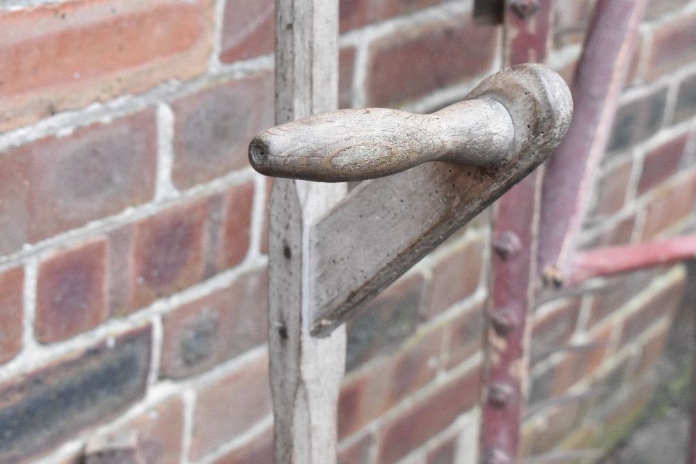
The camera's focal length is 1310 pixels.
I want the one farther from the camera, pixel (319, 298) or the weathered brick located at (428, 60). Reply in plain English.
The weathered brick located at (428, 60) is further away.

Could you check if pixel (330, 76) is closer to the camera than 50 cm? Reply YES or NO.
NO.

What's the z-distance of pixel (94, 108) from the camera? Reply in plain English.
Depth: 110.8 cm.

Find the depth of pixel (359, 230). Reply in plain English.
That's 96.8 cm.

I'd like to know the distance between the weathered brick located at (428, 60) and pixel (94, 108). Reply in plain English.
That's roughly 43.5 cm.

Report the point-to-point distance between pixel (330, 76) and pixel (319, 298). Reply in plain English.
approx 16.9 cm

